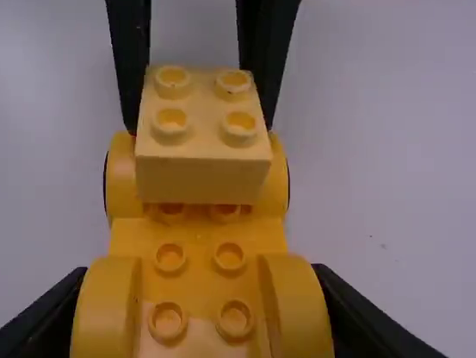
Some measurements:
Q: need the TCP aimed at the block, camera frame up or down? Return JSON.
A: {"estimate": "up"}
